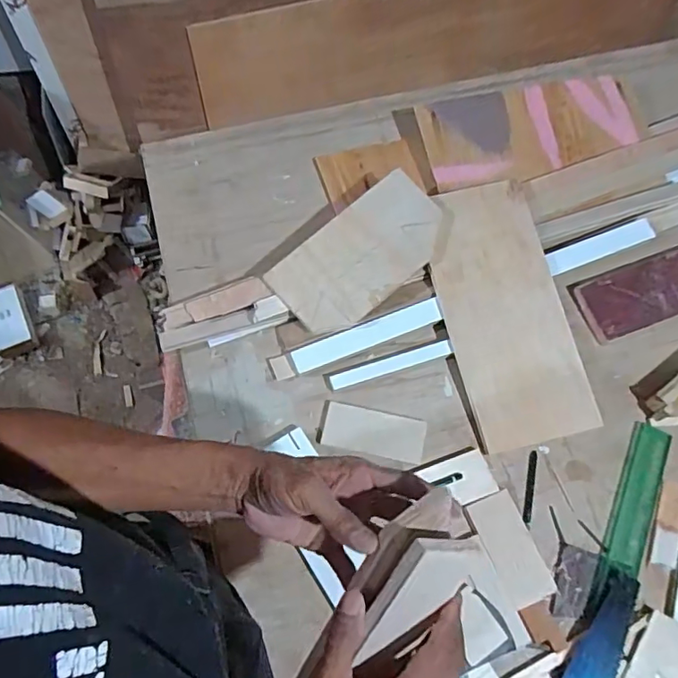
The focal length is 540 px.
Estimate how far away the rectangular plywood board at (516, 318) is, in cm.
73.5
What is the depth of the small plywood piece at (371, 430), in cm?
70.4
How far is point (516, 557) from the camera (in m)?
0.652
